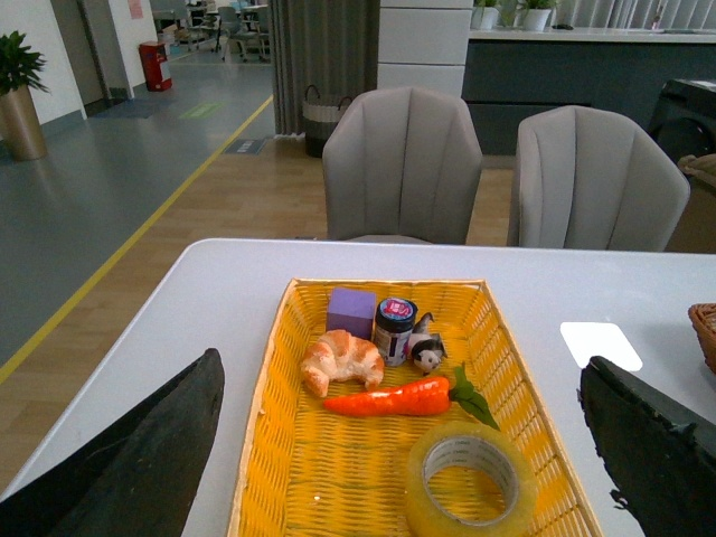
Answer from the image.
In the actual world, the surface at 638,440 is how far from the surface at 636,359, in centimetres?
about 61.4 cm
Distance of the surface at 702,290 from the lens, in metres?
about 0.744 m
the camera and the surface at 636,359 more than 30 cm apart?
yes
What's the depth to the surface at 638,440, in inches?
about 3.2 in
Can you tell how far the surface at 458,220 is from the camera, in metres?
about 1.297 m
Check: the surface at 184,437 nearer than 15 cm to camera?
yes
